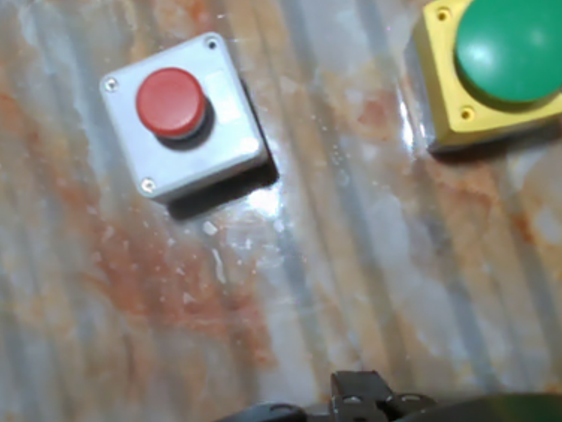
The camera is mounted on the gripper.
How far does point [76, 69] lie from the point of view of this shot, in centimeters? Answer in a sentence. That's 43.4 cm.
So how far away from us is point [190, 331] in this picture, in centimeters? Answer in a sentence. It's 41.6 cm away.
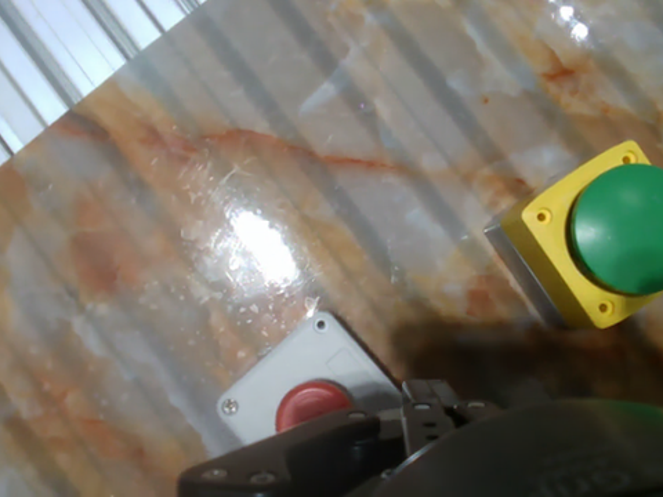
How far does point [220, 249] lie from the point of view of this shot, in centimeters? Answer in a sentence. That's 37.0 cm.
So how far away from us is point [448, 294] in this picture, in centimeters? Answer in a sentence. It's 37.2 cm away.
